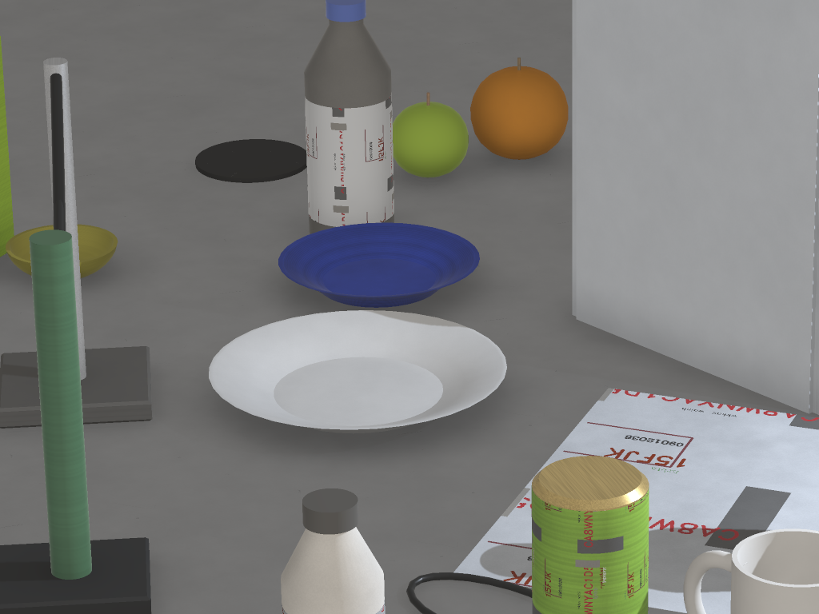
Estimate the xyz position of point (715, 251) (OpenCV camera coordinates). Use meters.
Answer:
(0.208, -0.038, 2.309)

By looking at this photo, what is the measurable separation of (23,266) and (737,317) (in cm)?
54.5

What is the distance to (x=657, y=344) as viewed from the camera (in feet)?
7.808

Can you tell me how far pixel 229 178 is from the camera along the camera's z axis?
2.713 m

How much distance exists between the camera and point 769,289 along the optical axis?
2.278 m

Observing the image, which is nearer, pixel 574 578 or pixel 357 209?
pixel 574 578

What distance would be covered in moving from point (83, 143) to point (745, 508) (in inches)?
33.65

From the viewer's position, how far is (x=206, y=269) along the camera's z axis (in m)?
2.541

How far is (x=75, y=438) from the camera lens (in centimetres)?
201.1

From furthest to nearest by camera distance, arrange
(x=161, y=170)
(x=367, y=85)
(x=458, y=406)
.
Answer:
1. (x=161, y=170)
2. (x=367, y=85)
3. (x=458, y=406)

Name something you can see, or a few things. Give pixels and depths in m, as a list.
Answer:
- plate (378, 262): 2.537 m
- bottle (332, 561): 1.819 m

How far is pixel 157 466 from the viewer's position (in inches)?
87.55

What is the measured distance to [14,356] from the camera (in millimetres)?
2359

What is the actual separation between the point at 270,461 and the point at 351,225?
37.6 centimetres

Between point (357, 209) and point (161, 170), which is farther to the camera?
point (161, 170)

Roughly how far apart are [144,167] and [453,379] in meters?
0.513

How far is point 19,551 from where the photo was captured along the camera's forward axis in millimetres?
2080

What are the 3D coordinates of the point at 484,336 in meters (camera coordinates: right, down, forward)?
(0.052, 0.021, 2.359)
